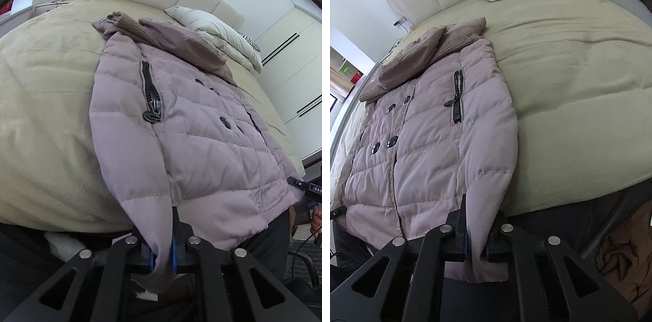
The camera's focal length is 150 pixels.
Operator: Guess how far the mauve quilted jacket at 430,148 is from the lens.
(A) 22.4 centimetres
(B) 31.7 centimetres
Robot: A
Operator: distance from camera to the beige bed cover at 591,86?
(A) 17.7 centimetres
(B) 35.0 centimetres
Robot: A
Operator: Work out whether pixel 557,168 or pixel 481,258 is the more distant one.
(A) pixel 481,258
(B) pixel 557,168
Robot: B
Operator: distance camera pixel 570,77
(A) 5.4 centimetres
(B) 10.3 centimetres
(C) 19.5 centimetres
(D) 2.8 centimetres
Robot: C
